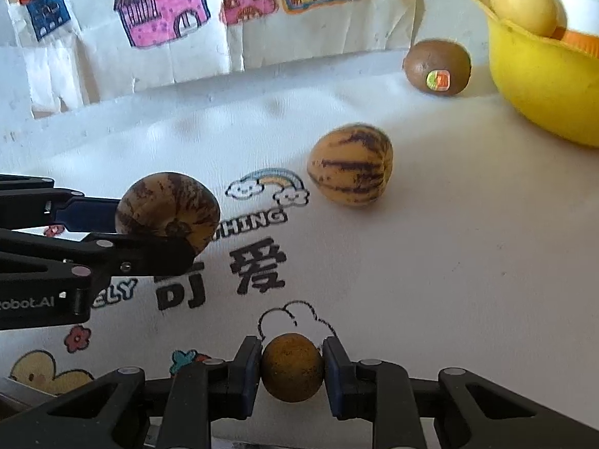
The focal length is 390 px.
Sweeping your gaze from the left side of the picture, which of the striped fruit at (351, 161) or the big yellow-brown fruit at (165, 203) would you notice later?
the striped fruit
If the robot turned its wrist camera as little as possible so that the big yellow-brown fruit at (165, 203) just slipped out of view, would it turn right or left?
right
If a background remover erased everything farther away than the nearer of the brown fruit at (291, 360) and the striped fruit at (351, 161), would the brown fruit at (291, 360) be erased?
no
